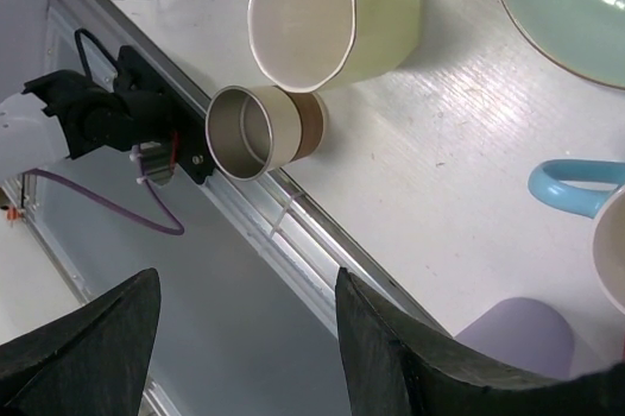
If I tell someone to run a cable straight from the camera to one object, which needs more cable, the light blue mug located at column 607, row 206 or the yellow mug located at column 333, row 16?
the yellow mug
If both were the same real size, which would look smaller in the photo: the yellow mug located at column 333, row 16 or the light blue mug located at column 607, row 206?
the yellow mug
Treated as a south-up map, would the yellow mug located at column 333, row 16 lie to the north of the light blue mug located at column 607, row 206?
no
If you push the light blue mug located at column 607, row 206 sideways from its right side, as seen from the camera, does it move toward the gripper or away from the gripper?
toward the gripper
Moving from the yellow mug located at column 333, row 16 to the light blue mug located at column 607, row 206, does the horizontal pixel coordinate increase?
yes
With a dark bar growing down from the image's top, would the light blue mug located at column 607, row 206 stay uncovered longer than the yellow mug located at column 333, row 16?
yes
